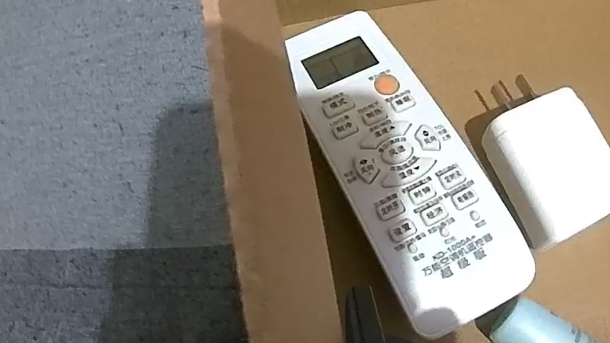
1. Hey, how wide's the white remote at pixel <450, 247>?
About 1.8 in, judging by the image.
